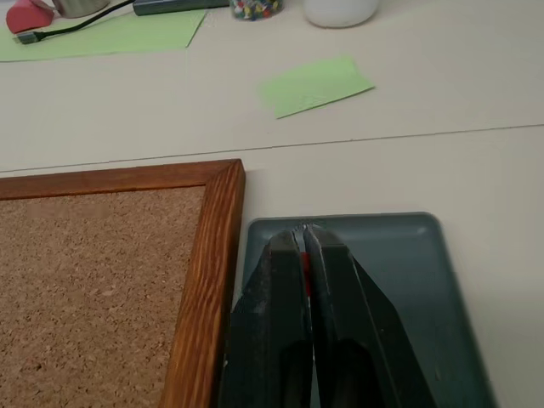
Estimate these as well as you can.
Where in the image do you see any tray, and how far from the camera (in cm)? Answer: (416, 255), 15.7 cm
